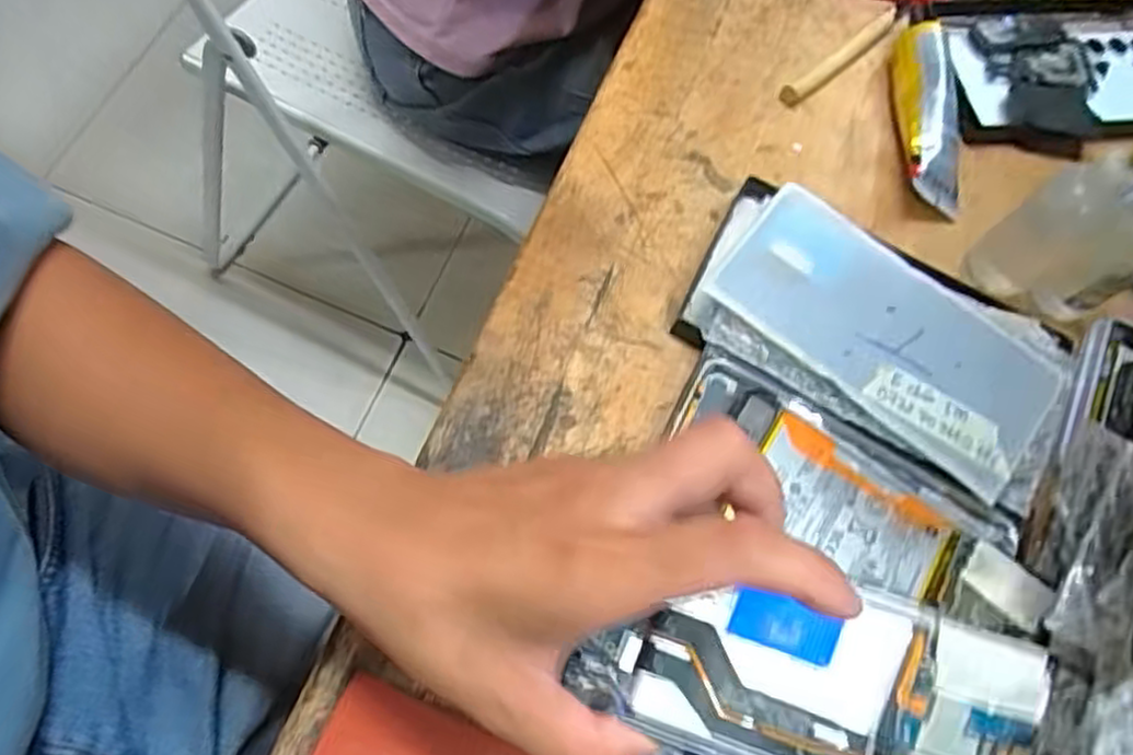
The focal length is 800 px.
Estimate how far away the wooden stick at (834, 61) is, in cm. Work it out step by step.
Opposite edges: (781, 103), (897, 18)
Actual size ≈ 8.8 cm
Size in pixels = √((897 − 781)² + (103 − 18)²) = 144 px
Depth = focal length × actual size ÷ size in pixels = 800 × 8.8 ÷ 144 = 48.9 cm
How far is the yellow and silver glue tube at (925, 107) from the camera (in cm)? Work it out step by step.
Opposite edges: (916, 23), (945, 220)
Actual size ≈ 11.5 cm
Size in pixels = √((945 − 916)² + (220 − 23)²) = 199 px
Depth = focal length × actual size ÷ size in pixels = 800 × 11.5 ÷ 199 = 46.2 cm
